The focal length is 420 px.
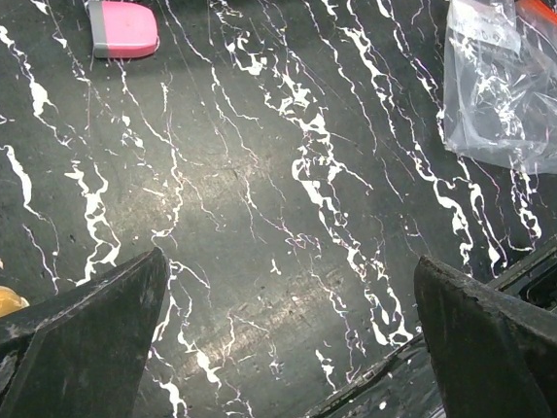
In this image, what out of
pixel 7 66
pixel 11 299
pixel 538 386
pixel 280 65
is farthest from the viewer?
pixel 280 65

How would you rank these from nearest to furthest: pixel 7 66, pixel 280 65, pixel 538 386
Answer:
pixel 538 386 < pixel 7 66 < pixel 280 65

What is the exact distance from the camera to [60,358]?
0.281ft

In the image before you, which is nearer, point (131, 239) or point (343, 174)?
point (131, 239)

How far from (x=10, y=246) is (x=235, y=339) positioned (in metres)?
0.193

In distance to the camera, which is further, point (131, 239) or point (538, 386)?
point (131, 239)

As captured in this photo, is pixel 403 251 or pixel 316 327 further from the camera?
pixel 403 251

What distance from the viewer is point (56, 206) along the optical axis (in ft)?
1.112

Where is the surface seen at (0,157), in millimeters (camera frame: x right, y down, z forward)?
(-216, -40, 331)

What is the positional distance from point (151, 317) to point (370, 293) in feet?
1.037

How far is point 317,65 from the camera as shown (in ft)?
1.434

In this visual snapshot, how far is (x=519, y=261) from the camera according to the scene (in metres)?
0.491

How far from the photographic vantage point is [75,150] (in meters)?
0.349

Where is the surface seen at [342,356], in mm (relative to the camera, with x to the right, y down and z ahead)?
(62, 141, 400)

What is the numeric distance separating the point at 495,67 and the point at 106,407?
0.576 meters

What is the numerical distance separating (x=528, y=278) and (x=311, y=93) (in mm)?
338

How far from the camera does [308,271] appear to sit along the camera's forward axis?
15.79 inches

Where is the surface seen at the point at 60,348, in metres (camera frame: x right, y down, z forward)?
(-0.044, 0.028, 0.086)

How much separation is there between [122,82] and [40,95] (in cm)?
6.6

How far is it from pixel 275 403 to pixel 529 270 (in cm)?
34.2

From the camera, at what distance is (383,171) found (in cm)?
44.5

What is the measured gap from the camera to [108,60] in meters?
0.368

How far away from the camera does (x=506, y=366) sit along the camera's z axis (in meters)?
0.080
